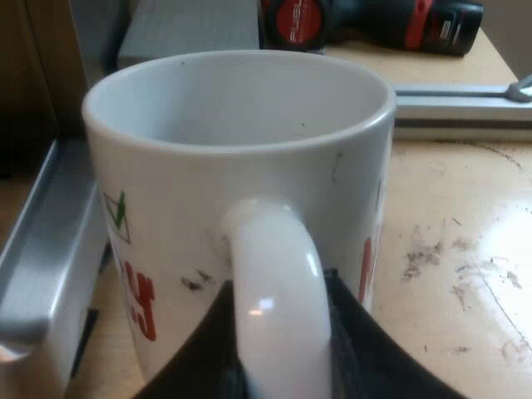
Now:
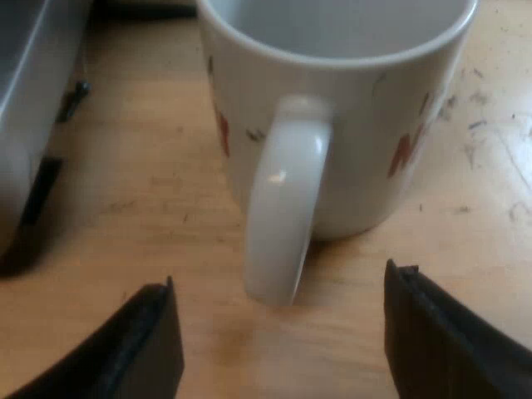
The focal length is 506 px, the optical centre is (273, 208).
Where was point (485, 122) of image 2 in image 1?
[468, 266]
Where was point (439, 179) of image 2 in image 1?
[437, 321]
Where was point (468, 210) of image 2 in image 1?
[466, 350]
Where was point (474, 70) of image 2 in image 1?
[453, 219]
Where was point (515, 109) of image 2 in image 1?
[492, 254]
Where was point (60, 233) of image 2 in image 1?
[98, 385]
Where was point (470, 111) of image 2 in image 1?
[455, 256]
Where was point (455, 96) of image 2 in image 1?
[440, 243]
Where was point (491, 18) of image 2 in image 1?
[461, 172]
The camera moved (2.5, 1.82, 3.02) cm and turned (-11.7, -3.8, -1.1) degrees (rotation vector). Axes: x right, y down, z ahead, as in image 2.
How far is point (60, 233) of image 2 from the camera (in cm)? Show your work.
Match in image 1: (98, 385)
Lens distortion: small
With the camera's turn undone = (98, 385) rotated by (11.7, 3.8, 1.1) degrees = (140, 270)
Disparity in x = 140 − 60 = 80 px
Pixels from centre = 140 − 273 = -133 px
Depth = (focal length × move right − pixels from centre × move ahead) / disparity = (506 × 2.5 − (-133) × 3.02) / 80 = (1265 − (-401.66)) / 80 = 1666.66 / 80 = 20.8 cm
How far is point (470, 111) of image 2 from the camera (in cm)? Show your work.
Match in image 1: (455, 256)
Lens distortion: small
With the camera's turn undone = (455, 256) rotated by (11.7, 3.8, 1.1) degrees = (494, 156)
Disparity in y = 156 − 111 = 45 px
Pixels from centre = 156 − 208 = -52 px
Depth = (focal length × move down − pixels from centre × move ahead) / disparity = (506 × 1.82 − (-52) × 3.02) / 45 = (920.92 − (-157.04)) / 45 = 1077.96 / 45 = 24.0 cm
